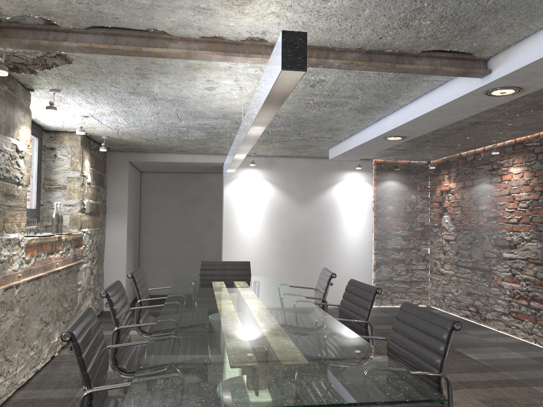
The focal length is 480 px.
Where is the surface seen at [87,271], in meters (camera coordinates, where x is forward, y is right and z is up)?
(5.42, -2.07, -0.77)

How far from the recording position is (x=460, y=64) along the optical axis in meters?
2.72

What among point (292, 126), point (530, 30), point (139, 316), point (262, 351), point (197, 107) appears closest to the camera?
point (262, 351)

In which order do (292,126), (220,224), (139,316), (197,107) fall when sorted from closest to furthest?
(139,316), (197,107), (292,126), (220,224)

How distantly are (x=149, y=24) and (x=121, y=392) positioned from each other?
8.13ft

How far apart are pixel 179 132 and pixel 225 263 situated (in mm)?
1535

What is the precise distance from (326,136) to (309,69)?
7.57 ft

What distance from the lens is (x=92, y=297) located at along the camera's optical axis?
5702mm

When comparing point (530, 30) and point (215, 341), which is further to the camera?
point (530, 30)

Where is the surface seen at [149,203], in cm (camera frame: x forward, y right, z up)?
(789, -200, 0)

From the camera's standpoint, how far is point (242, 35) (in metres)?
2.44

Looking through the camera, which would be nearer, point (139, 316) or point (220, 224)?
point (139, 316)

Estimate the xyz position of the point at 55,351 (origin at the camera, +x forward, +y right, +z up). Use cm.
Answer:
(423, -190, -130)

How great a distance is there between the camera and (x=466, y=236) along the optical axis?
14.9 ft

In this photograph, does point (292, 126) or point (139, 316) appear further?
point (292, 126)

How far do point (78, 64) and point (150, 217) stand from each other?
16.9ft

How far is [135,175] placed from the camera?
24.0ft

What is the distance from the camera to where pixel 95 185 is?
19.1 ft

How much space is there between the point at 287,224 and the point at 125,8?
16.1 ft

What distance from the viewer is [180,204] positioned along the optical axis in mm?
7969

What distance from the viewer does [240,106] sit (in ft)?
12.8

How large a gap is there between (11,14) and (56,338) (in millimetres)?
2940

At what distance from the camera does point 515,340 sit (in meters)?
3.83
